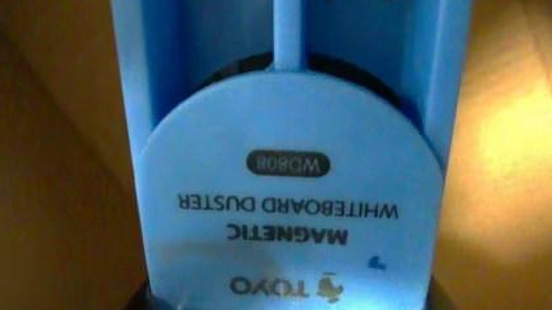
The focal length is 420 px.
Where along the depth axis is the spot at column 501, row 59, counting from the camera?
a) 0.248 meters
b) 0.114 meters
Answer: b
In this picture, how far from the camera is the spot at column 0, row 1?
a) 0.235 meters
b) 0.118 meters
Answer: b
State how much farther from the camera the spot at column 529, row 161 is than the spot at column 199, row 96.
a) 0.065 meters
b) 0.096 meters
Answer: a
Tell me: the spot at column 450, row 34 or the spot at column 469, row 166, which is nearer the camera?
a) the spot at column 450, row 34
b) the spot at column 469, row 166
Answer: a
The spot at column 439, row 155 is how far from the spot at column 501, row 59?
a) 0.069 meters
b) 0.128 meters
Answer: a
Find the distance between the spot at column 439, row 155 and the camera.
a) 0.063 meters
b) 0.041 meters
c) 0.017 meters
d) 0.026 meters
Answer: a
